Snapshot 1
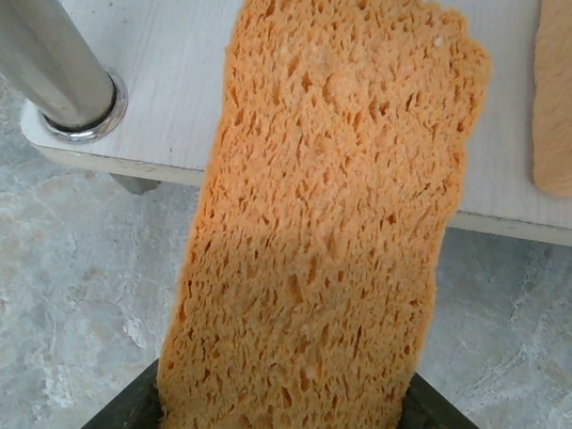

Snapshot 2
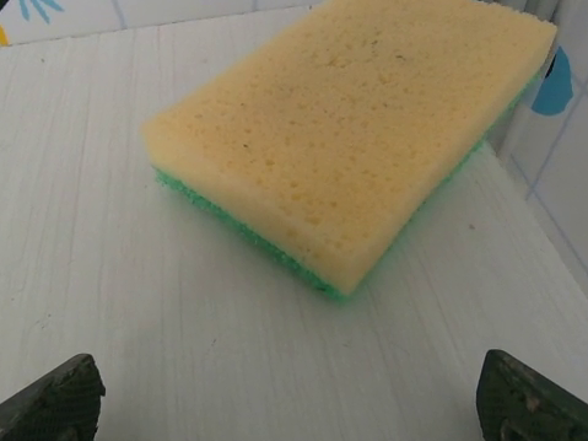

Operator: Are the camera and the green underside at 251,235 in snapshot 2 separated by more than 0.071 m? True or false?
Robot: True.
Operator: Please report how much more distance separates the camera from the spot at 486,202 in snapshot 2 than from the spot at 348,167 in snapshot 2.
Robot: 0.020 m.
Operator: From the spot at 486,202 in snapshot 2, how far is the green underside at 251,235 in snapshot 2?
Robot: 0.066 m.
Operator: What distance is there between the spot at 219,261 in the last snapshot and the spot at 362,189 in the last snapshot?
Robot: 0.041 m.
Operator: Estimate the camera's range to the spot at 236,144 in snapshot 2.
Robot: 0.119 m.
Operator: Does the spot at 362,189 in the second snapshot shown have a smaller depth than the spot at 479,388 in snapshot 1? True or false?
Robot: True.
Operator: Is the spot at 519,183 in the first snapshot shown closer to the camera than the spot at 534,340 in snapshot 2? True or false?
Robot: False.
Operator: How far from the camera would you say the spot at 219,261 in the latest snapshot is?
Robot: 0.124 m.
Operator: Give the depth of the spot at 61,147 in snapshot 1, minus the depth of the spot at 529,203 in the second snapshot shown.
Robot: -0.208 m.
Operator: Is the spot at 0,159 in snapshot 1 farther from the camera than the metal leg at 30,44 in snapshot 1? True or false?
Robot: True.
